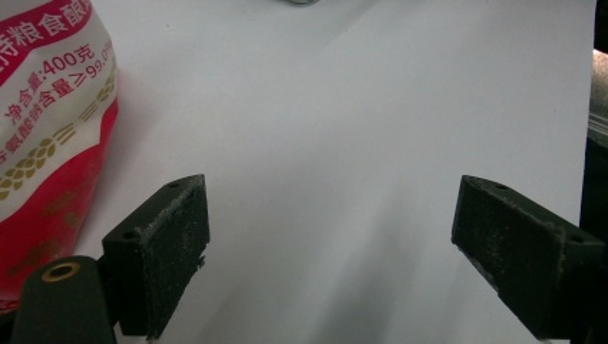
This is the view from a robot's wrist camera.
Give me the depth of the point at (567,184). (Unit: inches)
6.3 inches or so.

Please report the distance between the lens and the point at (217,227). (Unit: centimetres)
Depth: 14.0 centimetres.

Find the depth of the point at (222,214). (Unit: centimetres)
14.4 centimetres or so.

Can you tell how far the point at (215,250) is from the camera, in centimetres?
Depth: 13.5 centimetres.

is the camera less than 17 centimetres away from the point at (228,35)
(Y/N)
N

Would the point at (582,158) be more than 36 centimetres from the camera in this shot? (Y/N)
N

